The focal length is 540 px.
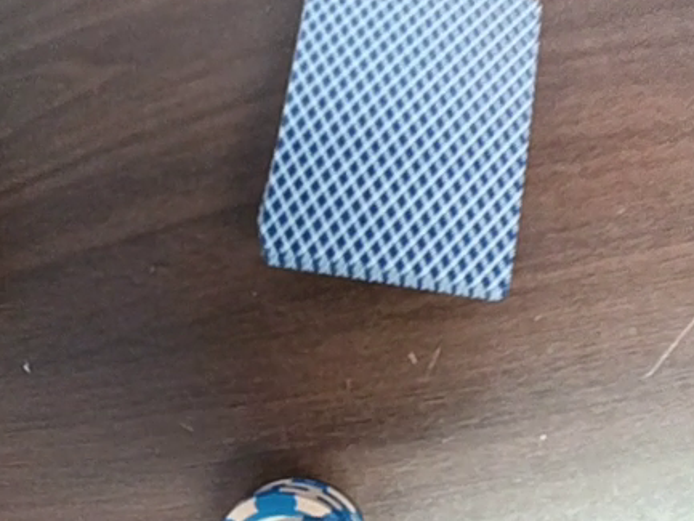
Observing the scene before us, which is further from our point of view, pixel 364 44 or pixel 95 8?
pixel 95 8

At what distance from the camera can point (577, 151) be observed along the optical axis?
0.15m

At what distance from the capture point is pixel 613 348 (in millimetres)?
143

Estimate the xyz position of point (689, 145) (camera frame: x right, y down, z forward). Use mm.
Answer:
(108, -39, 146)

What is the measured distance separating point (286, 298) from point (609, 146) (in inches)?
4.17

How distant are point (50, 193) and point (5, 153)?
0.086 ft

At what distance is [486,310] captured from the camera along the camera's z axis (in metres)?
0.15

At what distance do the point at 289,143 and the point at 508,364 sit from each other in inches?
3.29

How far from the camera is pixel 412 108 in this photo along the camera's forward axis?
13.3 centimetres

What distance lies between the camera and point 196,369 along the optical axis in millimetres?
148

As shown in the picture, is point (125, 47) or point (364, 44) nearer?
point (364, 44)

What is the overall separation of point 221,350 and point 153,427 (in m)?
0.03

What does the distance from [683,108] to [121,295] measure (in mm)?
185

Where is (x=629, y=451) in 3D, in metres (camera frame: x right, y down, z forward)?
(0.086, 0.054, 0.140)

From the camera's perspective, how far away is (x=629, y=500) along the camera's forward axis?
5.46 inches

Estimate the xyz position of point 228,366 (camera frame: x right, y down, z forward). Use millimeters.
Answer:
(-34, 30, 148)

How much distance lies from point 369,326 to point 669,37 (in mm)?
138

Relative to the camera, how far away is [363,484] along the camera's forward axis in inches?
5.64

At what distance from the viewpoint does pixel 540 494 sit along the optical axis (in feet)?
0.46

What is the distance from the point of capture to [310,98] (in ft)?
0.44
